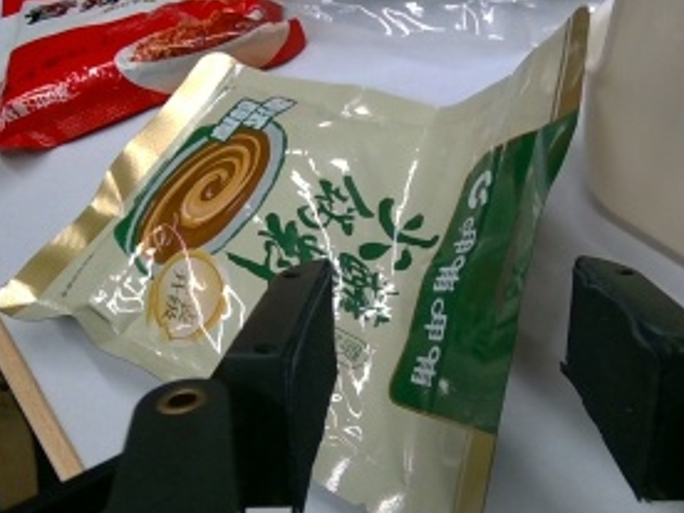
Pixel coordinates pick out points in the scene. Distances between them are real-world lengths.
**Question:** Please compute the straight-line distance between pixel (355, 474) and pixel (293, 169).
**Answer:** 0.099 meters

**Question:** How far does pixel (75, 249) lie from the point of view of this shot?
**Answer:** 0.198 meters

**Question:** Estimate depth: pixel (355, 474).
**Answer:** 0.139 meters

